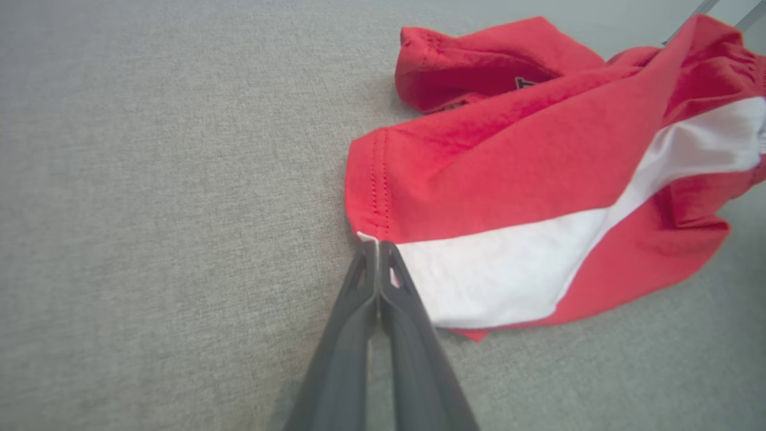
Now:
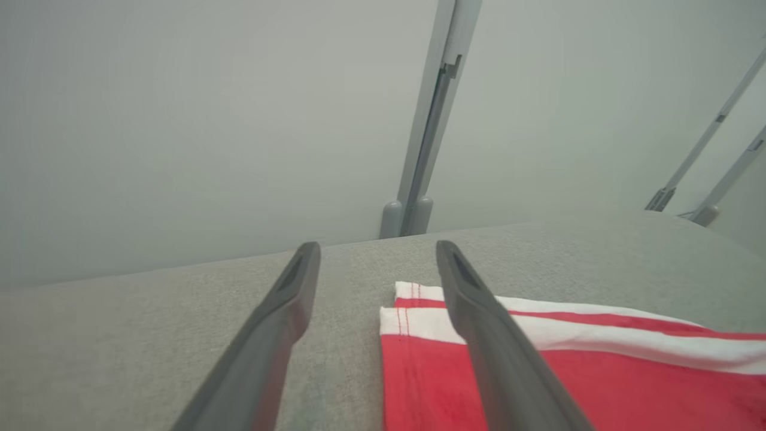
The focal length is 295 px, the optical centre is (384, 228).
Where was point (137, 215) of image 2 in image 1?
out of view
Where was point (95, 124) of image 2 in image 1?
out of view
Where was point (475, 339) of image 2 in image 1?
on the gripper
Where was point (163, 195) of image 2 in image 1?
out of view
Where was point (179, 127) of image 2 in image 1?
out of view
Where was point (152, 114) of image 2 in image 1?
out of view
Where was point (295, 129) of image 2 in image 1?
out of view
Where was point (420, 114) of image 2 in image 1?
out of view
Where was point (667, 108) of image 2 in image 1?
out of view
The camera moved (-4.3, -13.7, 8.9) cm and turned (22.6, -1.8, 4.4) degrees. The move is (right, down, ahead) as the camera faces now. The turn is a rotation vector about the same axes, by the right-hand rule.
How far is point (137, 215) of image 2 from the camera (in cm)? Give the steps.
In image 1: out of view, so can't triangulate
Depth: about 40.1 cm
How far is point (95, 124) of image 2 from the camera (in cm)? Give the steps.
In image 1: out of view, so can't triangulate
Depth: about 32.7 cm
